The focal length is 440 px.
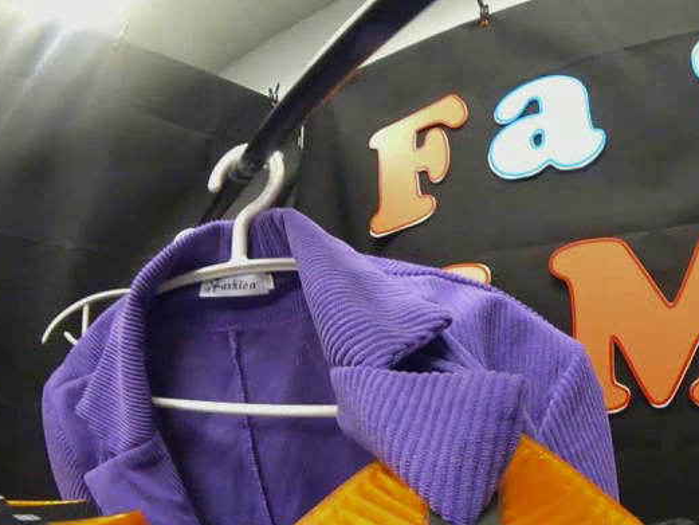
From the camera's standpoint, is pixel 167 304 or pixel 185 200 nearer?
pixel 167 304

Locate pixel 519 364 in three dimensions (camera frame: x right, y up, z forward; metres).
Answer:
(0.069, -0.050, 0.165)

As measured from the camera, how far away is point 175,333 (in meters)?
0.290

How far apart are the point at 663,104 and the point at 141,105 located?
125.8 cm

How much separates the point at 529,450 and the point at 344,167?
1.106 meters

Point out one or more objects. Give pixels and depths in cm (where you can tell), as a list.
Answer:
- jacket (238, 412): 24.6 cm
- hanger (246, 215)

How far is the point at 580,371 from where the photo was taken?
0.157 m

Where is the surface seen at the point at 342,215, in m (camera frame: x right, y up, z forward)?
(-0.019, 0.138, 1.121)

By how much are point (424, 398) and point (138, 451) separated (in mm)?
201

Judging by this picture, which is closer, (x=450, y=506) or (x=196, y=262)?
(x=450, y=506)

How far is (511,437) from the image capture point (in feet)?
0.326

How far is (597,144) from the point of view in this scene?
0.623 m

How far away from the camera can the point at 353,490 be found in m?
0.098

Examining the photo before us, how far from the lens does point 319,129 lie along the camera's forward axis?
1.280 metres

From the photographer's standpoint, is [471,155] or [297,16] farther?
[297,16]

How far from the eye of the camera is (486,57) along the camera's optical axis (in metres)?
0.851

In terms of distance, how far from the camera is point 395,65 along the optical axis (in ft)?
3.569

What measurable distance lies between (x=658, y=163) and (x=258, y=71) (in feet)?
8.029
